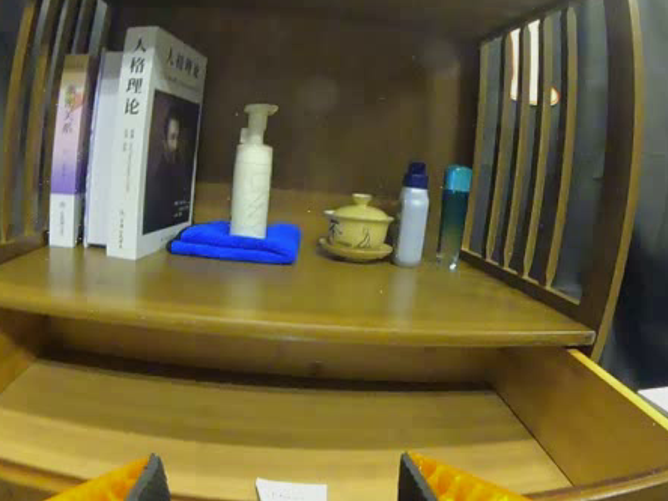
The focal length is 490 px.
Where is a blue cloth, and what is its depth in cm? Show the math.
Pixel: (203, 241)
Edges: (177, 238), (300, 244)
Span in the image = sqrt((300 - 177)**2 + (244 - 238)**2) = 123 px
Real span ~ 13.4 cm
Depth = focal length * real span / span in the image = 490 * 13.4 / 123 = 53.4 cm
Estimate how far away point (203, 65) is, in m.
0.577
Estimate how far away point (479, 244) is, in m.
0.622
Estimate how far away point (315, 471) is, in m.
0.328
